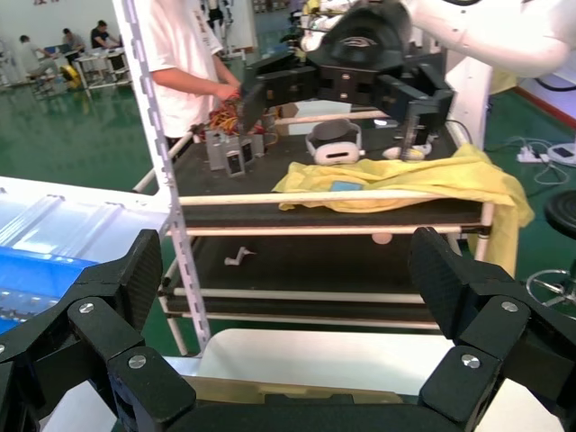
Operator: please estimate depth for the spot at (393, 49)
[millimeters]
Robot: Maybe 341 millimeters.
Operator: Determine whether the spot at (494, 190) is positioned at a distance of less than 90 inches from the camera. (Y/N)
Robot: Y
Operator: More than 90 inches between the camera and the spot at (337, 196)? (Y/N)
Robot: N
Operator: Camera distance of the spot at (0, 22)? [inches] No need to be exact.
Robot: That's 206 inches.
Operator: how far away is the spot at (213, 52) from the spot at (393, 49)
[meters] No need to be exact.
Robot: Close to 1.72 meters.
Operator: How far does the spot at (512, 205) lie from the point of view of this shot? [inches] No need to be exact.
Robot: I'd estimate 44 inches.
